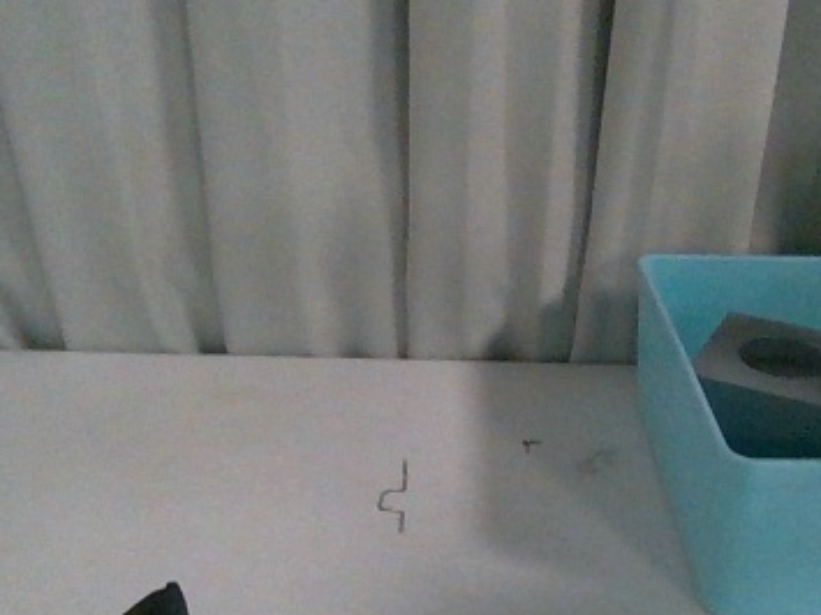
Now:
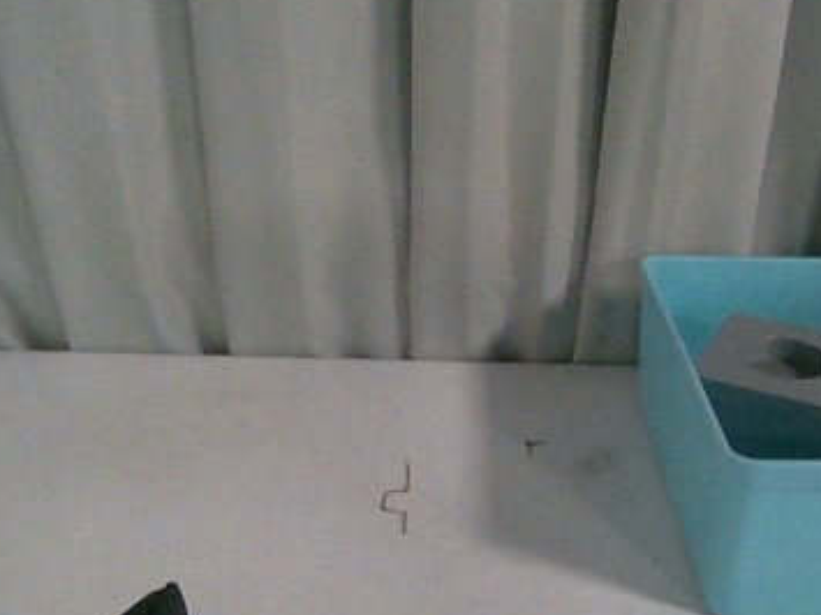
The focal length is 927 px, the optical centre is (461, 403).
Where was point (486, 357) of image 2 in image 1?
[484, 356]
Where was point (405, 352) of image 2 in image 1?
[403, 351]
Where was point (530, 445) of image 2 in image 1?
[527, 444]
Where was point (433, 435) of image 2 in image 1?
[431, 434]
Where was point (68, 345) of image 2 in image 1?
[64, 344]
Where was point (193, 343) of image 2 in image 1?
[190, 342]
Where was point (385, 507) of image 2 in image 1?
[382, 506]
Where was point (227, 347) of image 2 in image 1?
[224, 346]
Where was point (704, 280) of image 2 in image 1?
[702, 279]
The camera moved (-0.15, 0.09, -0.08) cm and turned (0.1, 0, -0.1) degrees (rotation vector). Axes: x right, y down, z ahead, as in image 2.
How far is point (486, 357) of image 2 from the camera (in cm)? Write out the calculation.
Same point in image 1: (484, 356)
Lens distortion: small
Corrected for the turn = (484, 356) rotated by (-0.1, 0, 0.1) degrees = (484, 358)
Disparity in x = 484 − 486 = -2 px, too small to triangulate
Estimated depth ≈ 68.4 cm
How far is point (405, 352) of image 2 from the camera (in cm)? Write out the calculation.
Same point in image 1: (403, 351)
Lens distortion: small
Corrected for the turn = (403, 351) rotated by (-0.1, 0, 0.1) degrees = (403, 353)
Disparity in x = 403 − 405 = -2 px, too small to triangulate
Estimated depth ≈ 68.2 cm
